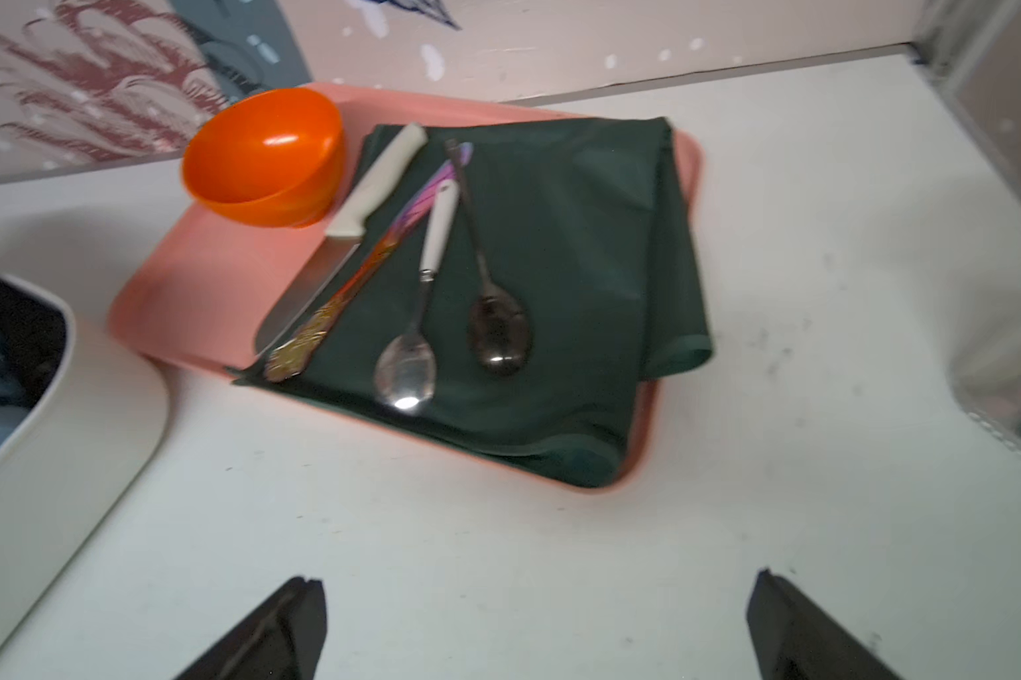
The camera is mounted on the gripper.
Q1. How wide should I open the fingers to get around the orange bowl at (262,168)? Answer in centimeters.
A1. about 11.8cm

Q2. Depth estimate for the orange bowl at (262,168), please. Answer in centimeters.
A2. about 33.7cm

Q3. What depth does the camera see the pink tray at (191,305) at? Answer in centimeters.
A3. about 32.2cm

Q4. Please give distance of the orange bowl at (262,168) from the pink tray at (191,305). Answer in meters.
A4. about 0.108m

